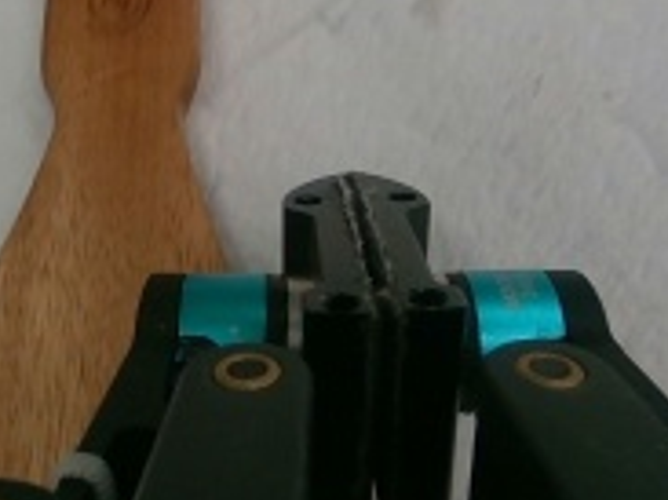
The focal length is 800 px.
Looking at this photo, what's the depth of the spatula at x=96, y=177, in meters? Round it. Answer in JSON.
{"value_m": 0.12}
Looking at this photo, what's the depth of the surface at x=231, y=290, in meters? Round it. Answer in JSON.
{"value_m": 0.08}
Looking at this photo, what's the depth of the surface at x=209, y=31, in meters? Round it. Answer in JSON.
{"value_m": 0.12}
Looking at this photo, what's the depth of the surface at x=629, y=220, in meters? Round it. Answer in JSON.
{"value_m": 0.12}
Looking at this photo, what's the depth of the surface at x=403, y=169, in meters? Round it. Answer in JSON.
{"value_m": 0.12}
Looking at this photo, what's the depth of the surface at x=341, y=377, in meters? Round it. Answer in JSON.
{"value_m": 0.08}
